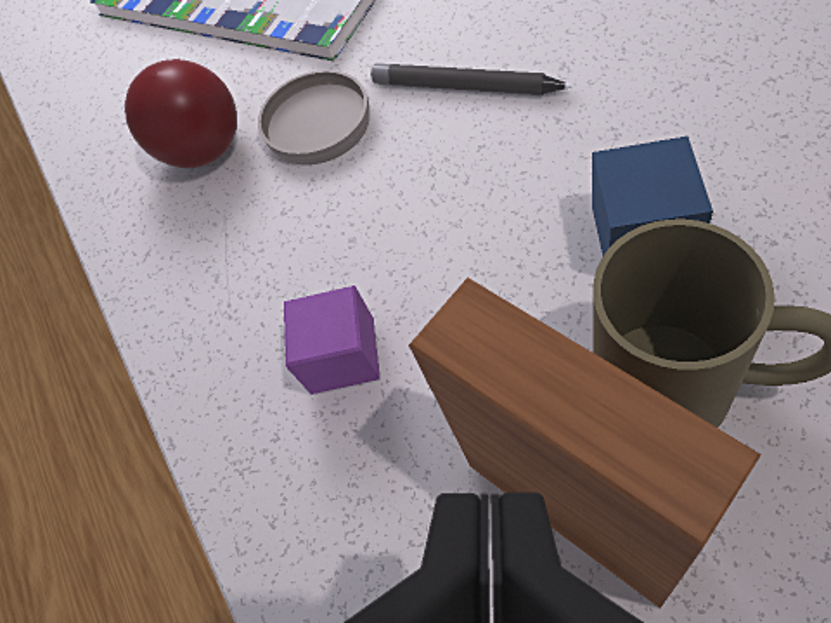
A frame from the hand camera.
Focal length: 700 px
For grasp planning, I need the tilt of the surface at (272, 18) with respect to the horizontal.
0 degrees
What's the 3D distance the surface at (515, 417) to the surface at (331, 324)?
16.4 centimetres
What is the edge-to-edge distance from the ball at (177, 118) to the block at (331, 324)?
13.9 centimetres
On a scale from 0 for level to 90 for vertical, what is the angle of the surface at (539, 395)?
0 degrees
